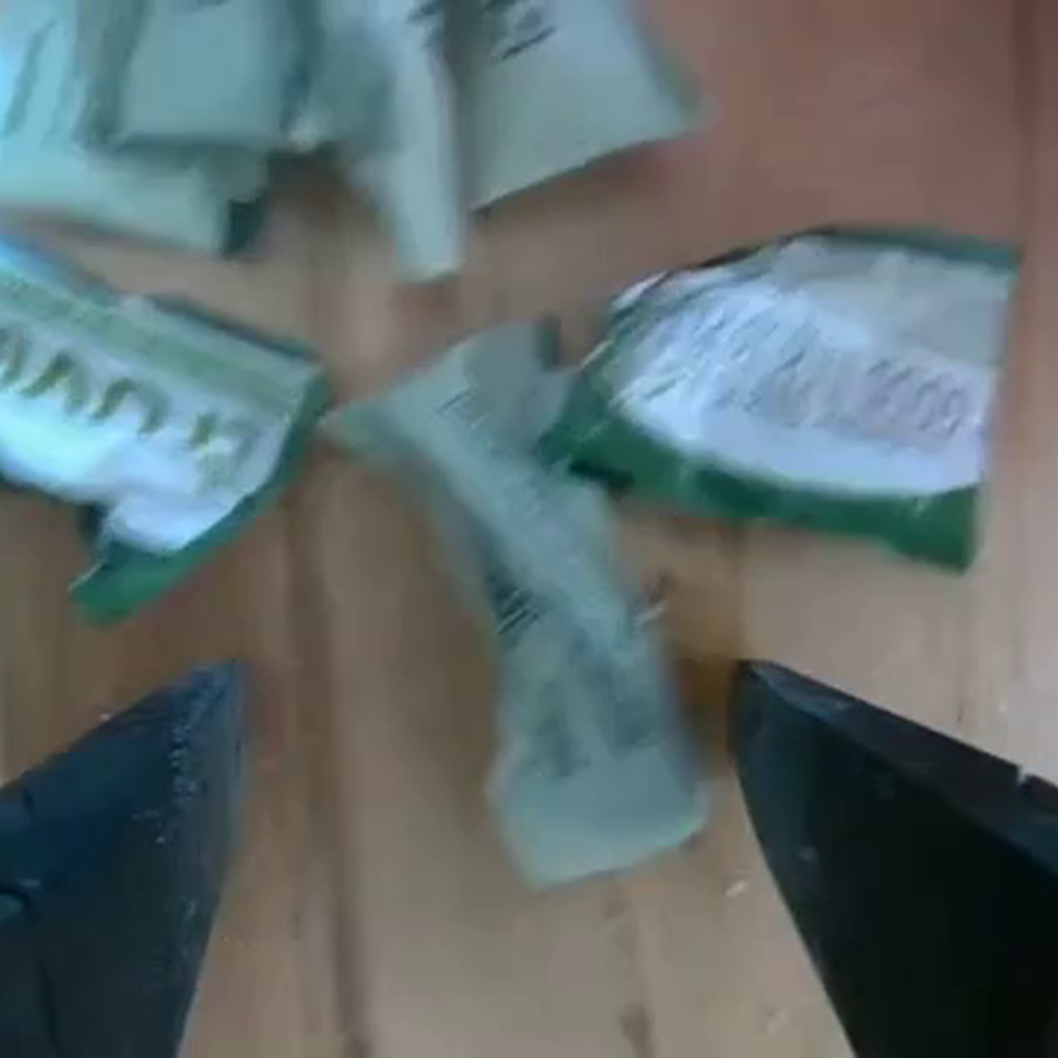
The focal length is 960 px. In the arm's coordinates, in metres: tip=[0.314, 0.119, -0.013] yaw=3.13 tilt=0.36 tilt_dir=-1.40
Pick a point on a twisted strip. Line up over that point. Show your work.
Twisted strip: at (551, 630)
Spot straight below the gripper: (501, 695)
Gap right in the picture ≈ 0.005 m
Gap up in the picture ≈ 0.008 m
Picture right, in the arm's axes = (cos(yaw), sin(yaw)) = (cos(3.13), sin(3.13)) = (-1.000, 0.012)
Picture up, in the arm's axes = (-sin(yaw), cos(yaw)) = (-0.012, -1.000)
Move = gap right × picture right + gap up × picture up = 0.005 × (-1.000, 0.012) + 0.008 × (-0.012, -1.000) = (-0.005, -0.008) m
New position = tip + move = (0.314, 0.119) + (-0.005, -0.008) = (0.309, 0.111) m
Length of the move = √((-0.005)² + (-0.008)²) = 0.009 m
Already lined up (within 0.02 m)? 0.009 < 0.02, so yes
